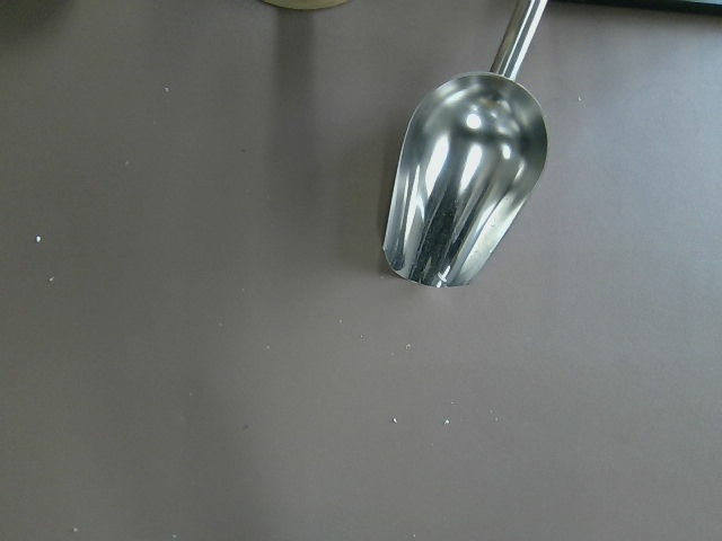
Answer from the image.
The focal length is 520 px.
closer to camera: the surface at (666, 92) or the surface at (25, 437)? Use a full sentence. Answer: Of the surface at (666, 92) and the surface at (25, 437), nearest the camera position is the surface at (25, 437).
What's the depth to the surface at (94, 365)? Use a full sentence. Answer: The depth of the surface at (94, 365) is 35 centimetres.
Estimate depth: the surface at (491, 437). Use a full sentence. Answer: The depth of the surface at (491, 437) is 39 centimetres.
